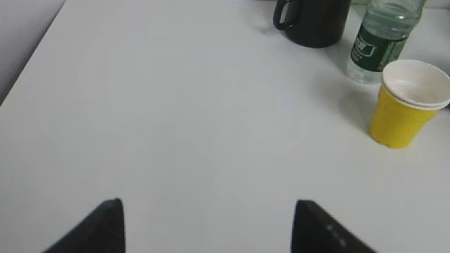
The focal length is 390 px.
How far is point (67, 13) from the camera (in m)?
0.636
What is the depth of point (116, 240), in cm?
10.9
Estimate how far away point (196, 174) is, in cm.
42.0
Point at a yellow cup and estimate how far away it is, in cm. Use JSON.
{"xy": [407, 103], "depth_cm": 39.9}
